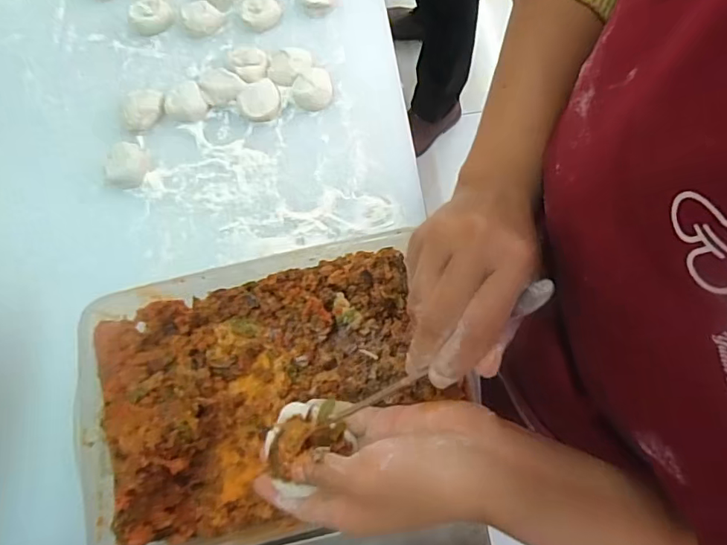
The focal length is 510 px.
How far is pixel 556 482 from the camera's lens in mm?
236

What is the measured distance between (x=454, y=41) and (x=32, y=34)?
835 mm

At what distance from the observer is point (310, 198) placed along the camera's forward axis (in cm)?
51.3

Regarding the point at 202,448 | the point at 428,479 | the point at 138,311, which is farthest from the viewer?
the point at 138,311

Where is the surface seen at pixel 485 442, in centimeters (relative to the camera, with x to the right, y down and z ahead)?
(6.1, 8.3, 24.6)

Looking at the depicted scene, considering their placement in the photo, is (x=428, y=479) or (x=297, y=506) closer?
(x=428, y=479)

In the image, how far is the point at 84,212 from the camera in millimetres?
542

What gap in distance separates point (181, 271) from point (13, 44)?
0.350 meters

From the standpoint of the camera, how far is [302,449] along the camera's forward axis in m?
0.288

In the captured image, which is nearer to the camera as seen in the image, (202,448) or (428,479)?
(428,479)

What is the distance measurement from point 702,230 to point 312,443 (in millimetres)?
222

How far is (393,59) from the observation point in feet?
1.811

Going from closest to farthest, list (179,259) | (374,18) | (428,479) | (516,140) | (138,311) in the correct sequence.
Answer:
(428,479), (516,140), (138,311), (179,259), (374,18)

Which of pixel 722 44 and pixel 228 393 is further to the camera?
pixel 228 393

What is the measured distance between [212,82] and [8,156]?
23.2cm

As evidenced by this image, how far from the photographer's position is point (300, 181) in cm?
51.9

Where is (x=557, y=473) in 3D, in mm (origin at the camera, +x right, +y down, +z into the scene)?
(94, 97, 239)

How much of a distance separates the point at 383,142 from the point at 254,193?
0.458 ft

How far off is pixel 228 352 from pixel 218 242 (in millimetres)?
142

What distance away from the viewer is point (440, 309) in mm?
242

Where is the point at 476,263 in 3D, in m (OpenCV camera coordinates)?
(0.055, -0.004, 0.239)

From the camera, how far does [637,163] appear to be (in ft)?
0.551

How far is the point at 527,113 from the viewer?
0.291 meters
